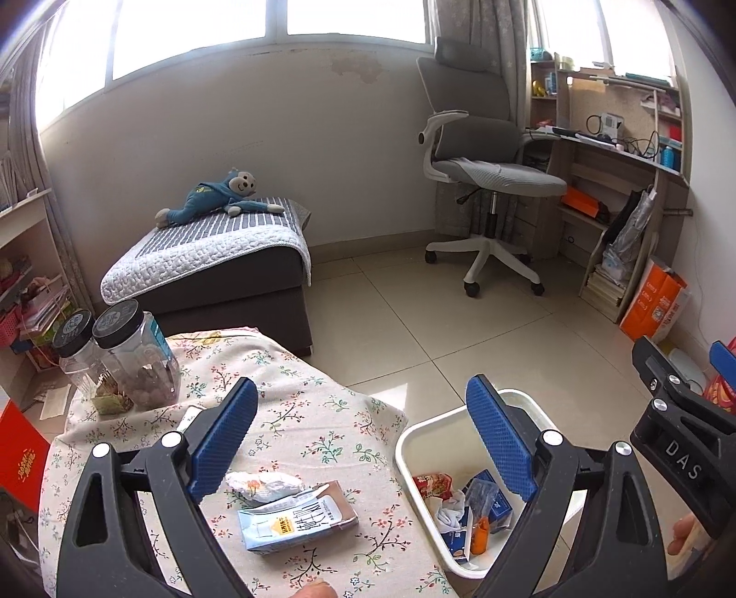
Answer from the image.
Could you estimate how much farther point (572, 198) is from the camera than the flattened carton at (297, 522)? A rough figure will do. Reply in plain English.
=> The additional distance from the camera to point (572, 198), beyond the flattened carton at (297, 522), is 87 centimeters.
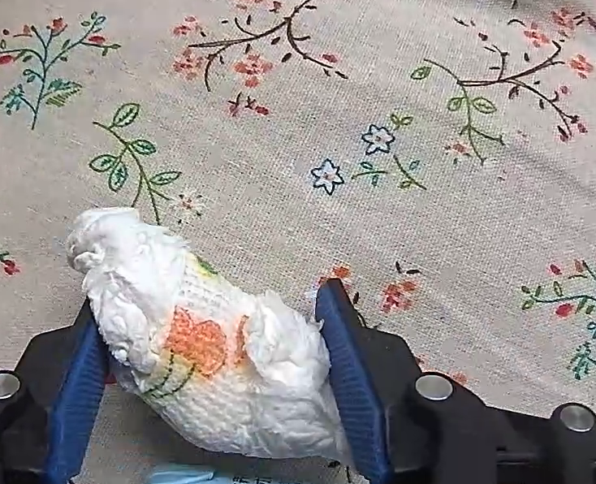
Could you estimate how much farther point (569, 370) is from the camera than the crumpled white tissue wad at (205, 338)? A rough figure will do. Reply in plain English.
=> The additional distance from the camera to point (569, 370), beyond the crumpled white tissue wad at (205, 338), is 3 centimeters.
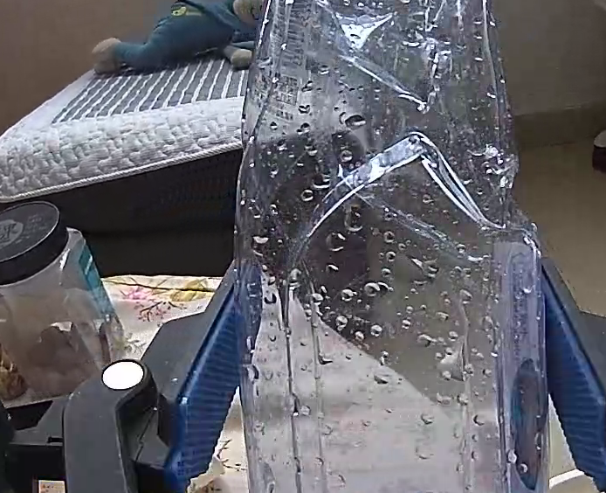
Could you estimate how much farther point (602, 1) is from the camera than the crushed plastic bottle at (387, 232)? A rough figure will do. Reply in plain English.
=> The additional distance from the camera to point (602, 1), beyond the crushed plastic bottle at (387, 232), is 87 centimeters.
